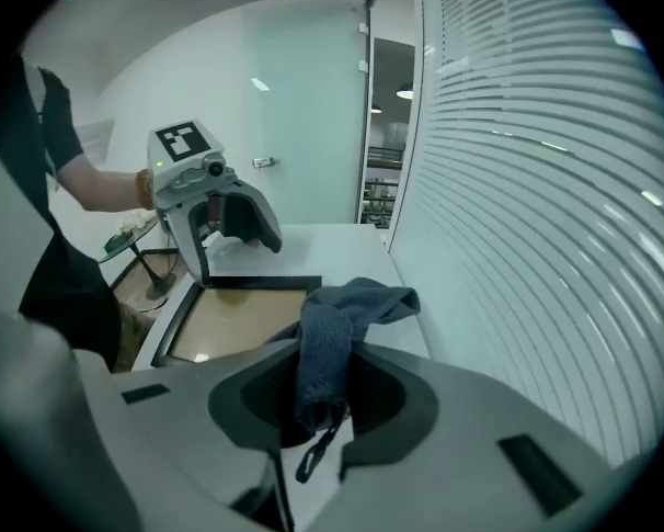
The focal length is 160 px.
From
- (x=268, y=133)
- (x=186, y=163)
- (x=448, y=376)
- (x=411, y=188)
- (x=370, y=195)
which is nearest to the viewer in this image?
(x=448, y=376)

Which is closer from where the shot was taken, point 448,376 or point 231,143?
point 448,376

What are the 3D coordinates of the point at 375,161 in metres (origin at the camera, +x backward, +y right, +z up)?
(-1.557, 0.468, 1.109)

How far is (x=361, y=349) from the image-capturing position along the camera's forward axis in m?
0.090

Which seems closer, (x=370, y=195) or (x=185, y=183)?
(x=185, y=183)

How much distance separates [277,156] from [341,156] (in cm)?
49.7

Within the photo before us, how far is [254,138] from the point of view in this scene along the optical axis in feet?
3.261

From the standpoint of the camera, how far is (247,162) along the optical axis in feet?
3.618

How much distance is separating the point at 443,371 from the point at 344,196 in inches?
56.69

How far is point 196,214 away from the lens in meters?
0.146

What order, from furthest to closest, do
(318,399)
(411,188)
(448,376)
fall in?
(411,188), (318,399), (448,376)

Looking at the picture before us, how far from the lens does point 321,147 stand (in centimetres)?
108.6

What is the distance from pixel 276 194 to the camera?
1294 mm

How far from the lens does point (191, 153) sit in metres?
0.121

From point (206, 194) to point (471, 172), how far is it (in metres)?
0.439

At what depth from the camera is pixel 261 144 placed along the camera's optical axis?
102.6cm

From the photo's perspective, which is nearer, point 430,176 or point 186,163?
point 186,163

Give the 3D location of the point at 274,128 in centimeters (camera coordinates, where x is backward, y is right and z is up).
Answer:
(-96.7, -42.4, 101.4)

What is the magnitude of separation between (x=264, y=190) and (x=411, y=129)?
47.96 inches

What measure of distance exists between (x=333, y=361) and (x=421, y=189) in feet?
1.634

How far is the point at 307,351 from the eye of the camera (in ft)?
0.291

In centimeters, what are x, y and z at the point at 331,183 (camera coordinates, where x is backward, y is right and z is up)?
(-127.0, -0.3, 67.6)

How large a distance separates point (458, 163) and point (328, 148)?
1110mm
